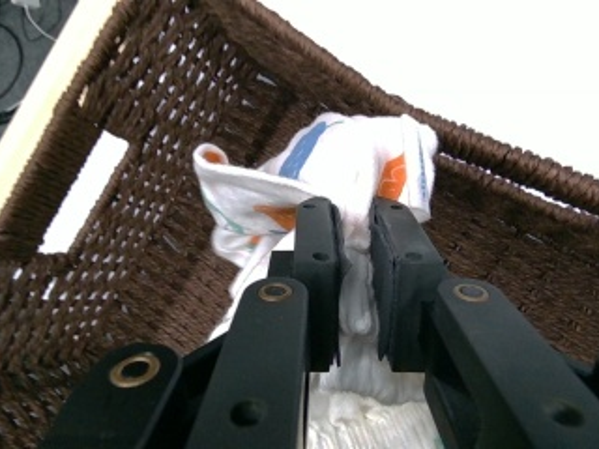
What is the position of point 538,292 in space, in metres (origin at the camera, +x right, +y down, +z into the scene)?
(0.137, 0.039, 0.225)

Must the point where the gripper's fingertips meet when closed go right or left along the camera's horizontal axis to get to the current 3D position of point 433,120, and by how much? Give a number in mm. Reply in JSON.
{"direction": "right", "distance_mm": 29}

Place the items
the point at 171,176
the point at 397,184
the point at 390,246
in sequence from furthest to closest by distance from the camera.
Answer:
the point at 171,176 > the point at 397,184 > the point at 390,246

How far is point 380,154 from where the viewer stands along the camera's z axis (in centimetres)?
13.9

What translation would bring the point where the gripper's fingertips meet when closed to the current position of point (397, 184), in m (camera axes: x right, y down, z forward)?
(0.018, -0.016, 0.025)

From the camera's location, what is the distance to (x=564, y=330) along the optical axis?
21.9 cm

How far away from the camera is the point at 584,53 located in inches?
9.09

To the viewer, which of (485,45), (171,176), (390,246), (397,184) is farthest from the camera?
(171,176)

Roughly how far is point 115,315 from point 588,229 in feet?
1.003

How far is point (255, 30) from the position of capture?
19.0 cm

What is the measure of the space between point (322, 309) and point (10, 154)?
1.459 ft

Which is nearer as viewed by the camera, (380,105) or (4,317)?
(380,105)

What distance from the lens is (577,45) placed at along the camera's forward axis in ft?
0.763

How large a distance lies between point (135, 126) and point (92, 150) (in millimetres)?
27

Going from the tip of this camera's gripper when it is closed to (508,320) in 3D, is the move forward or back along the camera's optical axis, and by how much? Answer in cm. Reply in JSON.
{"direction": "back", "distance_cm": 4.6}

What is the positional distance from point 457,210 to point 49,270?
244 millimetres

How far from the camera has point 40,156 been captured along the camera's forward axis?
201 mm

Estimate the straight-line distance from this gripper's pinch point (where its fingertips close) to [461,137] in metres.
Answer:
0.057

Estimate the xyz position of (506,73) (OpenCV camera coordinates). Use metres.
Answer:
(0.128, -0.093, 0.243)

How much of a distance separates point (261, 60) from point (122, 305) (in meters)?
0.206

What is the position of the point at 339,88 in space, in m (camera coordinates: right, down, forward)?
(0.017, -0.057, 0.171)

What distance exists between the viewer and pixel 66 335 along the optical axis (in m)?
0.285

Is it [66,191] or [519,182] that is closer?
[519,182]

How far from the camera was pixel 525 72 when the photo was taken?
0.240 m

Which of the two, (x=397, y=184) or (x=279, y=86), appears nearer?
(x=397, y=184)

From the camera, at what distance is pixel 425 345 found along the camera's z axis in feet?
0.271

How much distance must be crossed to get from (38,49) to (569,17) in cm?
155.4
